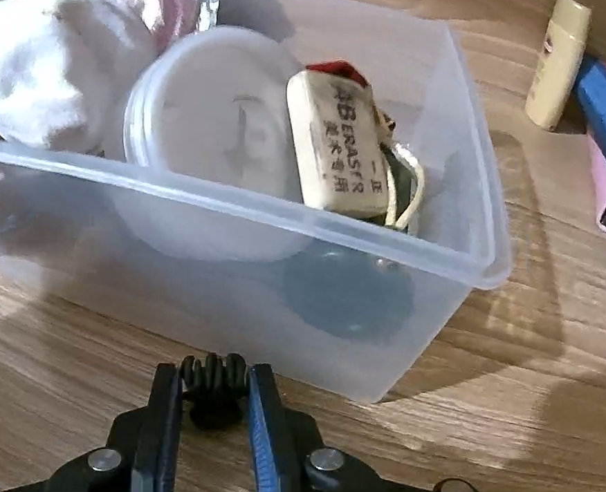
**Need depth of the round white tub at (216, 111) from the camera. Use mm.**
Maybe 102mm.

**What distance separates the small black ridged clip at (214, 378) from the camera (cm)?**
Somewhere near 11.3cm.

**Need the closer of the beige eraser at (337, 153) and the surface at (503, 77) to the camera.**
Should be the beige eraser at (337, 153).

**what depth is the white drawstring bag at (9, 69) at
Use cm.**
Its depth is about 8.2cm.

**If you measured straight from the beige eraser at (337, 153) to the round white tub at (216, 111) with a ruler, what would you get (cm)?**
Just about 3.3cm.

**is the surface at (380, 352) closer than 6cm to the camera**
no

